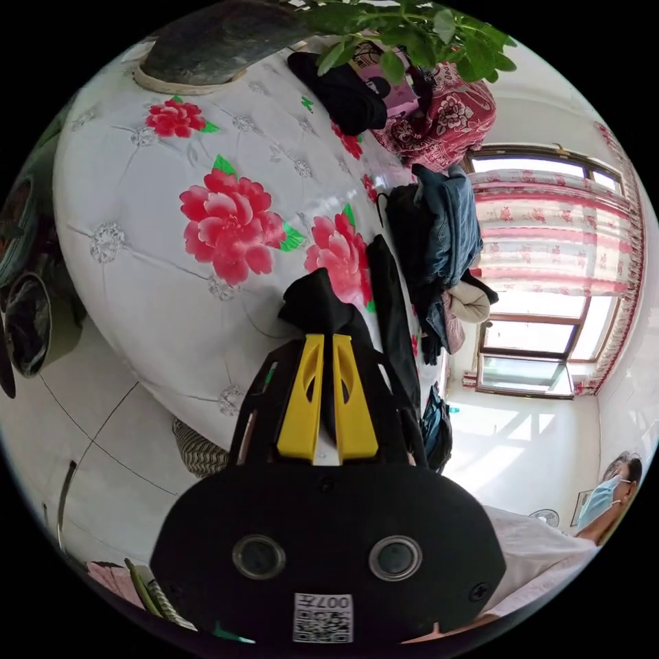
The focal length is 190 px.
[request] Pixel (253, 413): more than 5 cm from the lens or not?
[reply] Yep
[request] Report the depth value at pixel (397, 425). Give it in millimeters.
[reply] Approximately 67 mm
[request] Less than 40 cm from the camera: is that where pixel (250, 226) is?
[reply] Yep
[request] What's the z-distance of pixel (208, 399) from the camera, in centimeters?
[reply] Approximately 14.0 cm
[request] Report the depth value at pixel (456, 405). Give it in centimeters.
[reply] Approximately 197.7 cm
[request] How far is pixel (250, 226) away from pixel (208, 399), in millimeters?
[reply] Approximately 167 mm
